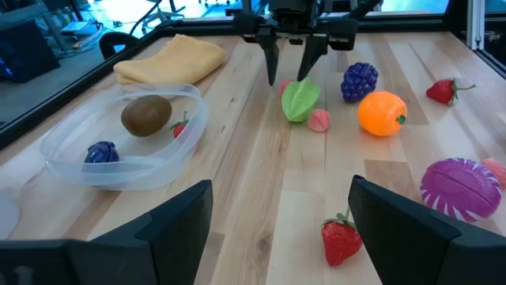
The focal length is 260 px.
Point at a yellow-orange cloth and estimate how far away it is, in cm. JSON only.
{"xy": [186, 59], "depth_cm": 49.0}
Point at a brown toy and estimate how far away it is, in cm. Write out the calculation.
Pixel: (146, 114)
Edges: (124, 126), (170, 103)
Apparent size = √((170 - 124)² + (126 - 103)²) = 51 px
True size ≈ 6.3 cm
Depth = focal length × true size / apparent size = 260 × 6.3 / 51 = 32.1 cm
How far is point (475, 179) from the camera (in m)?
0.202
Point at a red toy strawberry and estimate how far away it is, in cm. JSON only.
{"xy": [340, 233], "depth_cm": 19.7}
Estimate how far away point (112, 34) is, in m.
0.615
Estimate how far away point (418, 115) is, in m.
0.348
